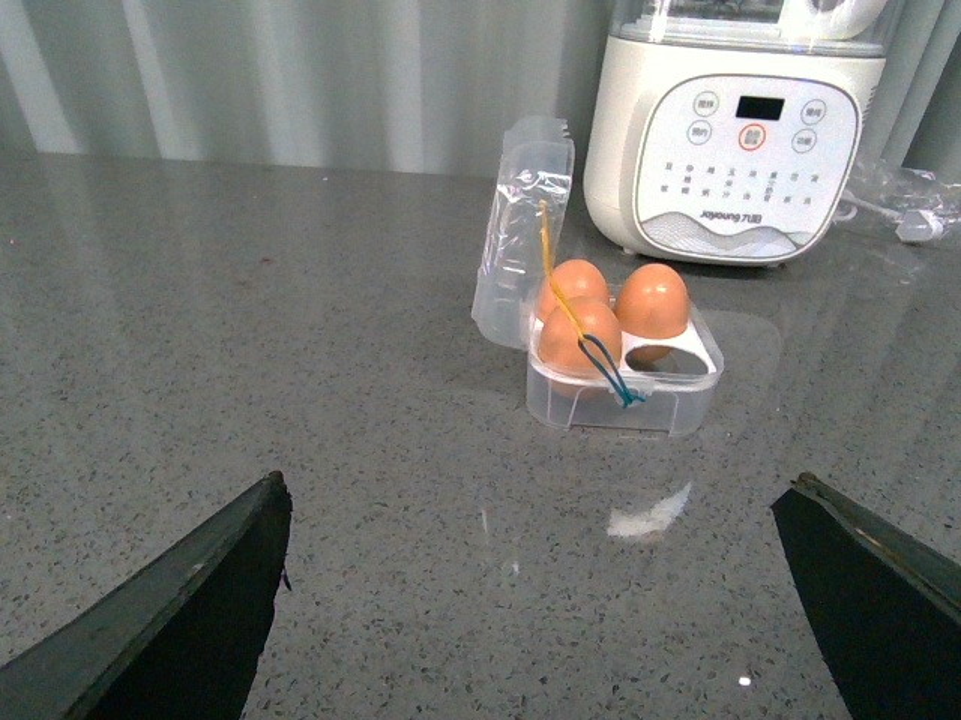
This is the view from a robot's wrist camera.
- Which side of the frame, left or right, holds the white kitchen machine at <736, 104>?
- right
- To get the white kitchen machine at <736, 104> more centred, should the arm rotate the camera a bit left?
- no
